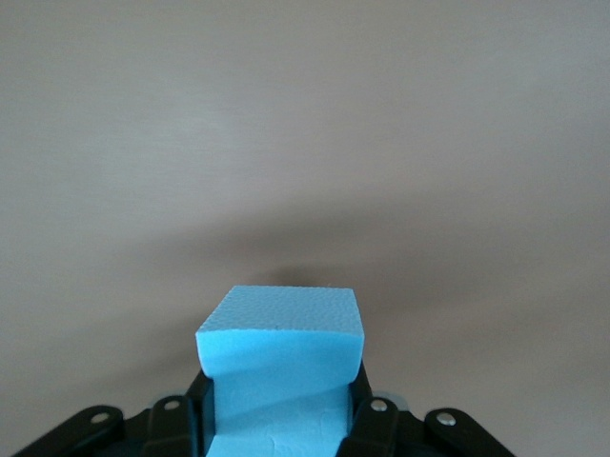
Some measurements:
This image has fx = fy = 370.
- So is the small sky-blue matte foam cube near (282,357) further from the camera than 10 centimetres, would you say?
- Yep
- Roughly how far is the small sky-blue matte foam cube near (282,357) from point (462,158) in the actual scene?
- ~22.9 centimetres
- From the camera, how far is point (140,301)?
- ~26.2 centimetres
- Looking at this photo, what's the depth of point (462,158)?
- ~28.9 centimetres
